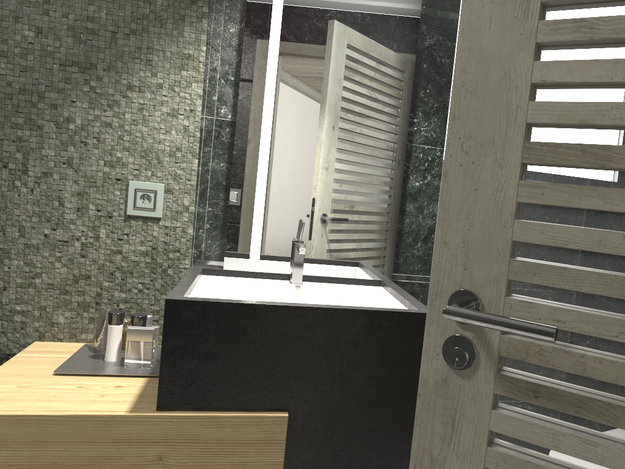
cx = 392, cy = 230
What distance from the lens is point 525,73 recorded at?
2.91 ft

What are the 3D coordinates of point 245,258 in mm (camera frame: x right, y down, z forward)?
(-574, 110, 2084)

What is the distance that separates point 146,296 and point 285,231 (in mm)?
584

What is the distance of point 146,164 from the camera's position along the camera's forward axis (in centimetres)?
201

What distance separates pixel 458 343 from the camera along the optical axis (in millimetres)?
935

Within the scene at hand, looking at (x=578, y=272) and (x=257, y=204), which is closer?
(x=578, y=272)

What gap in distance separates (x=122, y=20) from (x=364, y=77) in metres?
0.91

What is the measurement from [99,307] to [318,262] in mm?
836

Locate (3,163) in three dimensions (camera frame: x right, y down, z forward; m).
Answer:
(-1.38, -0.24, 1.90)

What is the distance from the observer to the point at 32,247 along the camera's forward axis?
1945 mm

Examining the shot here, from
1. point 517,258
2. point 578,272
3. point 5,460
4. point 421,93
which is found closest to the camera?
point 578,272

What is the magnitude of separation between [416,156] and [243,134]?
710 mm

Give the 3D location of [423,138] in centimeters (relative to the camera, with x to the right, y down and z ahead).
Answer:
(13, -39, 226)

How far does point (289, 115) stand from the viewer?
208cm

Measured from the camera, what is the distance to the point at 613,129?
838 millimetres

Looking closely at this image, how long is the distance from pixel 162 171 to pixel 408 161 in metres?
0.97

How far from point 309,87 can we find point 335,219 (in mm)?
530

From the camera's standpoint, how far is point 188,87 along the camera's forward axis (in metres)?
2.02

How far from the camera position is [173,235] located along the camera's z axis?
205 centimetres

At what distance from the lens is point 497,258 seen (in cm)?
91

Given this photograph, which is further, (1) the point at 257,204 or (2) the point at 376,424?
(1) the point at 257,204

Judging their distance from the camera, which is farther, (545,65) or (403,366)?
(403,366)

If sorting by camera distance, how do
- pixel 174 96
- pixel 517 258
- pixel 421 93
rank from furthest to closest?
pixel 421 93
pixel 174 96
pixel 517 258
